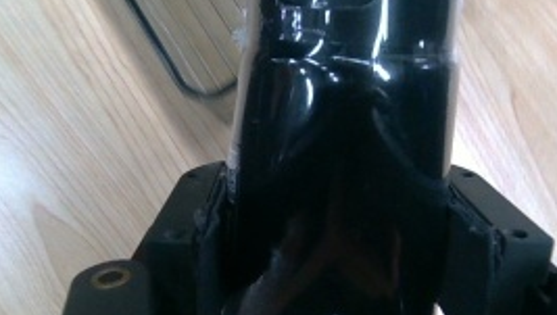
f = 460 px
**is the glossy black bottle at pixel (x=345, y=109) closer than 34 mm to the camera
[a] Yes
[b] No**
b

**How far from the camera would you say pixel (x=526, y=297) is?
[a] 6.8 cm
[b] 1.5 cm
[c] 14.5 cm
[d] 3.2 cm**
a

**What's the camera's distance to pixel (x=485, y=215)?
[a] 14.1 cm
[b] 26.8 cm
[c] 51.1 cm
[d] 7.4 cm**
d

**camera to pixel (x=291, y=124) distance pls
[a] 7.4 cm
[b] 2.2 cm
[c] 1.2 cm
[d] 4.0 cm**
a

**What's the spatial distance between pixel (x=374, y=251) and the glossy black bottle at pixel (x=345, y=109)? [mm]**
24 mm

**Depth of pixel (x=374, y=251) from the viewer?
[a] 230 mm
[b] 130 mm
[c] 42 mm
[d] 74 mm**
d

